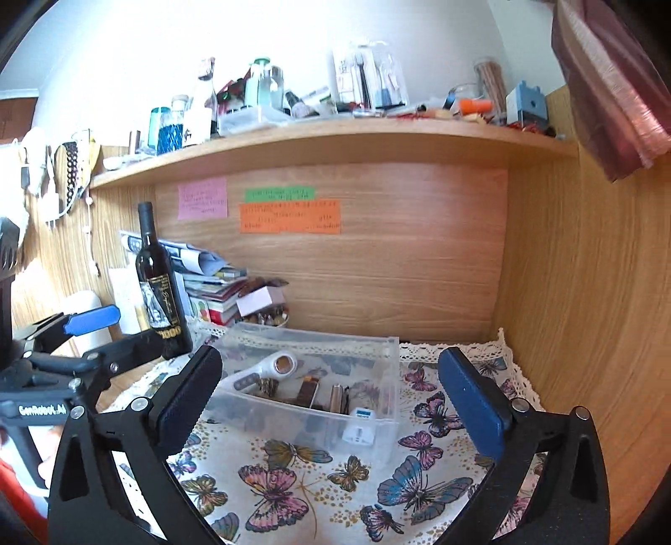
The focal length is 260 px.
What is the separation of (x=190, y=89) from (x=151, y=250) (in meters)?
0.398

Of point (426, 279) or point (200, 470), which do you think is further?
point (426, 279)

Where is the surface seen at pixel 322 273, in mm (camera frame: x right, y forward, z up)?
(-14, 498, 10)

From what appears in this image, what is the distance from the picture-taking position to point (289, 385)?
36.1 cm

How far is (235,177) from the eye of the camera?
47.1 cm

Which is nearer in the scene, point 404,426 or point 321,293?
point 404,426

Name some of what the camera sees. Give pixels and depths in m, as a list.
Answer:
- metal cylinder (336, 398): 0.322 m
- dark wine bottle (162, 294): 0.374 m
- white plug adapter (359, 432): 0.219 m
- brown lighter (308, 392): 0.329 m
- white thermometer (273, 369): 0.349 m

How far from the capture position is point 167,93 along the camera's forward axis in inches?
17.01

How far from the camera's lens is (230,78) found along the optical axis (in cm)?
40.7

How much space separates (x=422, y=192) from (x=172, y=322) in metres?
0.494

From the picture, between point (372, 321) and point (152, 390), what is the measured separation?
0.421 m

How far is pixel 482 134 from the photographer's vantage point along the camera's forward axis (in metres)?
0.188

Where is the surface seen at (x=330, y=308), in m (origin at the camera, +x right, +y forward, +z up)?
(0.002, 0.515, -0.060)

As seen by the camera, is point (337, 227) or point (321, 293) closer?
point (337, 227)

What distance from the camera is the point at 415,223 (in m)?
0.433

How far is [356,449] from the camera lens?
0.233 meters

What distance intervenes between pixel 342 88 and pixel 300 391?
47.9cm

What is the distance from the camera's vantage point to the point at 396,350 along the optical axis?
322mm
